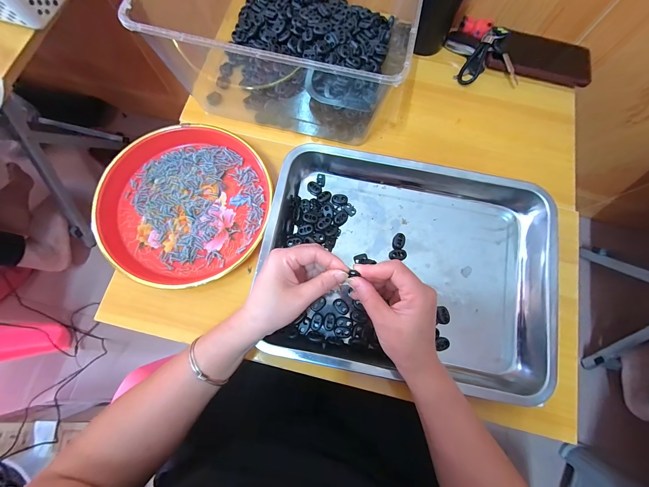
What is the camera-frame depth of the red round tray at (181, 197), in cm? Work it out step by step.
Opposite edges: (91, 205), (271, 205)
Physical size parallel to the image plane ≈ 24.2 cm
Size in pixels = 271 - 91 = 180 px
Focal length ≈ 280 px
Distance = focal length * physical size / size in pixels = 280 * 24.2 / 180 = 37.6 cm
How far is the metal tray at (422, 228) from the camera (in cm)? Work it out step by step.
Opposite edges: (261, 245), (556, 300)
Physical size parallel to the image plane ≈ 38.5 cm
Size in pixels = sqrt((556 - 261)^2 + (300 - 245)^2) = 300 px
Distance = focal length * physical size / size in pixels = 280 * 38.5 / 300 = 35.9 cm
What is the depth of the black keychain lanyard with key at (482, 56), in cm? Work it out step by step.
Opposite edges: (455, 76), (516, 76)
Physical size parallel to the image plane ≈ 10.1 cm
Size in pixels = 516 - 455 = 61 px
Distance = focal length * physical size / size in pixels = 280 * 10.1 / 61 = 46.4 cm
